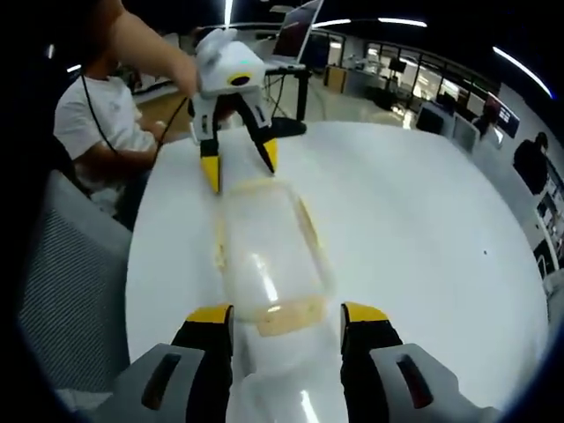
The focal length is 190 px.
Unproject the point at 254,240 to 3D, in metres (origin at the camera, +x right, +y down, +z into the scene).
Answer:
(-0.037, 0.027, 0.218)

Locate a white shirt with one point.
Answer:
(104, 113)

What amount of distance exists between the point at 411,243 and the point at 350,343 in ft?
0.727

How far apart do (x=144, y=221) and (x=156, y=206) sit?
31 mm

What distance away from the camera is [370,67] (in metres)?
3.146

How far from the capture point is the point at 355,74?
3129 mm

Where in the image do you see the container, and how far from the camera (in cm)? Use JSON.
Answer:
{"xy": [264, 256], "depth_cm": 20.6}

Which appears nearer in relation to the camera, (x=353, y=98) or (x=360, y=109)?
(x=360, y=109)

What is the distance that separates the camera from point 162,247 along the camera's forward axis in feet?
0.658

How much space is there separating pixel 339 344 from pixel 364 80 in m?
4.855

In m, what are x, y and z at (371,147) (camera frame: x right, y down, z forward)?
(0.206, -0.167, 0.392)

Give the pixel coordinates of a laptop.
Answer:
[295, 26]

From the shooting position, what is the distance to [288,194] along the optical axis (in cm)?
26.9

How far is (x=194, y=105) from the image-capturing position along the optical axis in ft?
0.593

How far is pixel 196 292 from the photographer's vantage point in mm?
173

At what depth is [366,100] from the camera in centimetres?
351.2

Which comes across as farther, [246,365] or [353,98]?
[353,98]

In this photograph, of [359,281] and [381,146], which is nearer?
[359,281]

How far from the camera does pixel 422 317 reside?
15.6 cm

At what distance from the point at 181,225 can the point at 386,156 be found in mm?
433
